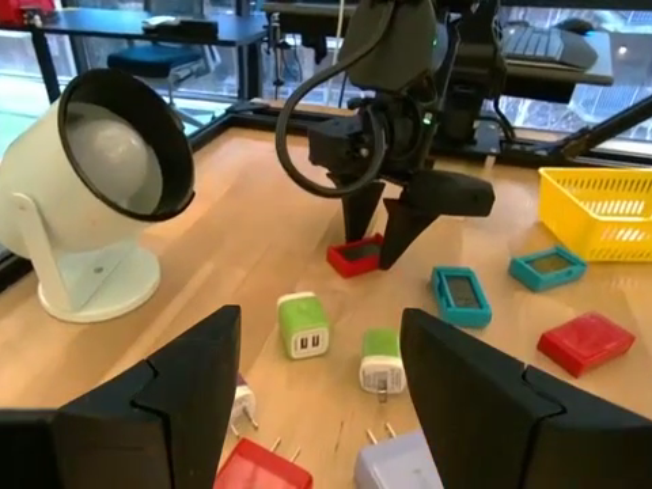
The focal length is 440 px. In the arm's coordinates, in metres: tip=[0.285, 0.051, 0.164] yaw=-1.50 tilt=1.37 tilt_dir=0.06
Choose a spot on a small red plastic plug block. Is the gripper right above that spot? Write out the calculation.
Small red plastic plug block: pixel (590, 340)
Going straight down, the gripper lands: below the picture
Error right in the picture ~ 0.229 m
Error up in the picture ~ 0.157 m
Picture right, in the arm's axes = (cos(yaw), sin(yaw)) = (cos(-1.50), sin(-1.50)) = (0.071, -0.997)
Picture up, in the arm's axes = (-sin(yaw), cos(yaw)) = (0.997, 0.071)
Move = error right * picture right + error up * picture up = 0.229 * (0.071, -0.997) + 0.157 * (0.997, 0.071) = (0.173, -0.217) m
New position = tip + move = (0.285, 0.051) + (0.173, -0.217) = (0.458, -0.166) m
Distance to move = sqrt(0.173**2 + (-0.217)**2) = 0.278 m
Lined up (within 0.02 m)? 0.278 >= 0.02, so no
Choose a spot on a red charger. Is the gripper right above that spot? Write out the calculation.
Red charger: pixel (353, 257)
Going straight down, the gripper lands: below the picture
Error right in the picture ~ 0.067 m
Error up in the picture ~ 0.266 m
Picture right, in the arm's axes = (cos(yaw), sin(yaw)) = (cos(-1.50), sin(-1.50)) = (0.071, -0.997)
Picture up, in the arm's axes = (-sin(yaw), cos(yaw)) = (0.997, 0.071)
Move = error right * picture right + error up * picture up = 0.067 * (0.071, -0.997) + 0.266 * (0.997, 0.071) = (0.270, -0.048) m
New position = tip + move = (0.285, 0.051) + (0.270, -0.048) = (0.555, 0.003) m
Distance to move = sqrt(0.270**2 + (-0.048)**2) = 0.274 m
Lined up (within 0.02 m)? 0.274 >= 0.02, so no
